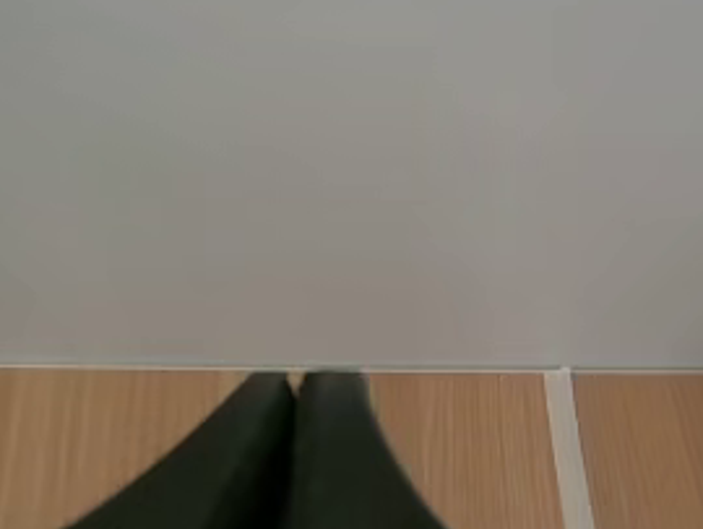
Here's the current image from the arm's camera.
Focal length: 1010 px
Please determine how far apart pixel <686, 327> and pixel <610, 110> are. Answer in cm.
~14.2cm
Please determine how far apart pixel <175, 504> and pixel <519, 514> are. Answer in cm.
~34.4cm
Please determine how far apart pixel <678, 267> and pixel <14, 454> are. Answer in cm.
~26.9cm
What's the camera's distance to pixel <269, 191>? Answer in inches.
Depth: 13.6in.
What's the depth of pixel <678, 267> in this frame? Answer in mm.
Roughly 385mm.
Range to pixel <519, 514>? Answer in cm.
Close to 40.8cm.
